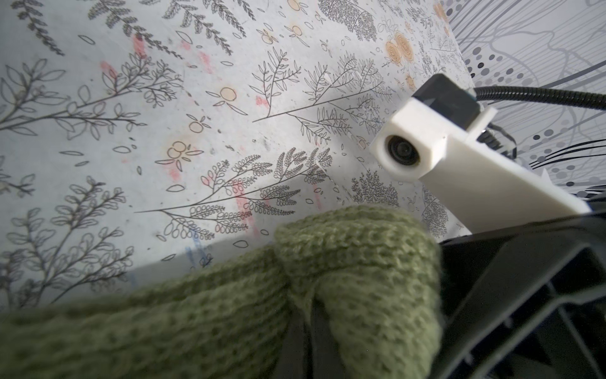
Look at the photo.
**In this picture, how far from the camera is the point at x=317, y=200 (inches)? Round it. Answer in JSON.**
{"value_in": 5}

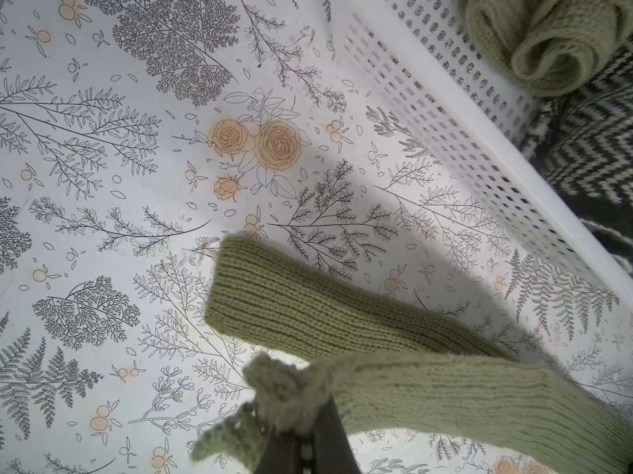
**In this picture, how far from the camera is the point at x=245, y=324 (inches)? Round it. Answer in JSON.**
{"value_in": 9}

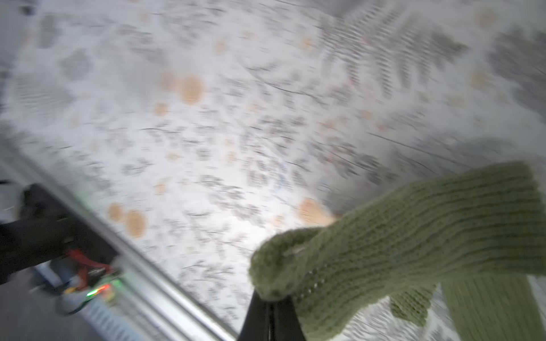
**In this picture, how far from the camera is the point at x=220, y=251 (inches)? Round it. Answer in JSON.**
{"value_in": 10}

